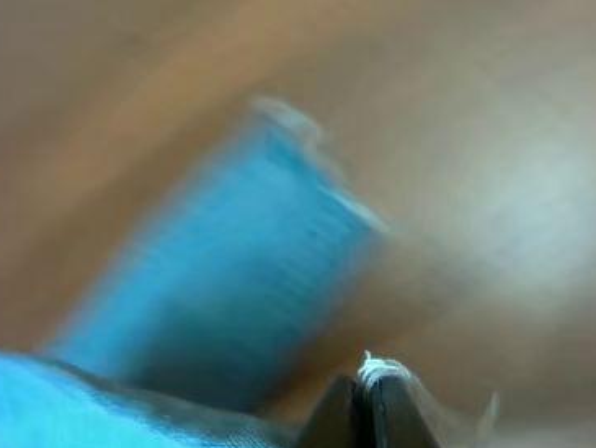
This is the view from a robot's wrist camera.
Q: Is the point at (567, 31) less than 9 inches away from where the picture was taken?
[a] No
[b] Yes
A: a
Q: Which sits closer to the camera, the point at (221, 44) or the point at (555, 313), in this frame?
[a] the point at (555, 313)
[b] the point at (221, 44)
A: a
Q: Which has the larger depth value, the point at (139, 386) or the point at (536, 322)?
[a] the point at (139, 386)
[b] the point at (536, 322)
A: a
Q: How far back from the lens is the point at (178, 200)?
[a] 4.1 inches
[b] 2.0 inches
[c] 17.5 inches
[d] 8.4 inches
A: c
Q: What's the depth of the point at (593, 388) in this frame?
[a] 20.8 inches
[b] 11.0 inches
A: b
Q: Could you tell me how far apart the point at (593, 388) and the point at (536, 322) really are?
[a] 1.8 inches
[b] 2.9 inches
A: a
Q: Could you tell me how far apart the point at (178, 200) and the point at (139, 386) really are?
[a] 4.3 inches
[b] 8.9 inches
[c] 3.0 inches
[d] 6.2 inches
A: d
